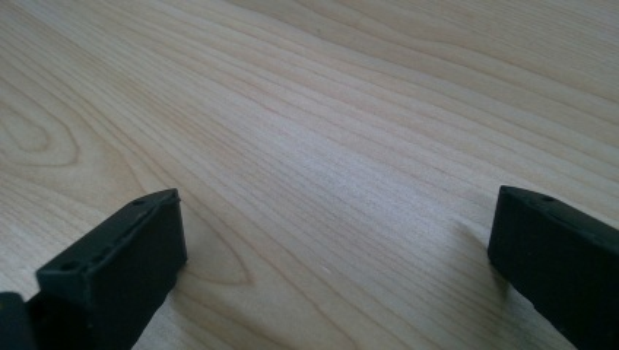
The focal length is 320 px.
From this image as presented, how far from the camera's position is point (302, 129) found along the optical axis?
0.119 metres

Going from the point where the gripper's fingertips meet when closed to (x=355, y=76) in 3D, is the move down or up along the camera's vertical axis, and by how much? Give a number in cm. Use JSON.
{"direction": "up", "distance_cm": 4.7}

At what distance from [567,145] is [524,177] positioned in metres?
0.024

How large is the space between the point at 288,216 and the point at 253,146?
1.17 inches

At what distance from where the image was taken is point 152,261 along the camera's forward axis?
6.8 centimetres

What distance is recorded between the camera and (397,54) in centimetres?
13.7

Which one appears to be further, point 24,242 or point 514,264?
point 24,242

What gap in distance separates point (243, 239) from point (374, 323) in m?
0.046

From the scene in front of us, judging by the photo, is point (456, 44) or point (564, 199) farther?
point (456, 44)

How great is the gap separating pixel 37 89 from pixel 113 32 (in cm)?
3.9

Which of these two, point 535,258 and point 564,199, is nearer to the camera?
point 535,258

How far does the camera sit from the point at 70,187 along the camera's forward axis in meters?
0.106

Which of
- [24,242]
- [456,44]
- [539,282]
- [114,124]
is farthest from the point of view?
[456,44]

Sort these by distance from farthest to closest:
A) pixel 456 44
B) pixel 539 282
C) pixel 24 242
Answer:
1. pixel 456 44
2. pixel 24 242
3. pixel 539 282

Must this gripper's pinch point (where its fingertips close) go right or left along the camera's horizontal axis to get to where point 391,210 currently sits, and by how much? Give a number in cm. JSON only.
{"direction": "right", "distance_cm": 1.8}

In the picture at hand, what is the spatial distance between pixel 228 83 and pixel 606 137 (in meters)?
0.146

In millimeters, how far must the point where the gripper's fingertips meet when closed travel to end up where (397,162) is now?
25

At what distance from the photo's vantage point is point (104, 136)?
0.380ft

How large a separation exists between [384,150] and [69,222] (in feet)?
0.353

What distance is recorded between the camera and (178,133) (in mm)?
117

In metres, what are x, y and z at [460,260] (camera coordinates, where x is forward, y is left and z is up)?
(0.098, -0.047, -0.026)

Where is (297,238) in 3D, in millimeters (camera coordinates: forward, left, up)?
(100, 4, -20)

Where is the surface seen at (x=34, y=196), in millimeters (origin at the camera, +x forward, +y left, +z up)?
(105, 91, -7)

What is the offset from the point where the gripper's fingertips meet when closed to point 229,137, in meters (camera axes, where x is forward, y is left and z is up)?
(0.004, 0.038, 0.020)

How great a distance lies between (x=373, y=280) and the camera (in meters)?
0.095

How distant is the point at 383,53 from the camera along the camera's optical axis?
13.7 cm

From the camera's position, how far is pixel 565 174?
0.365ft
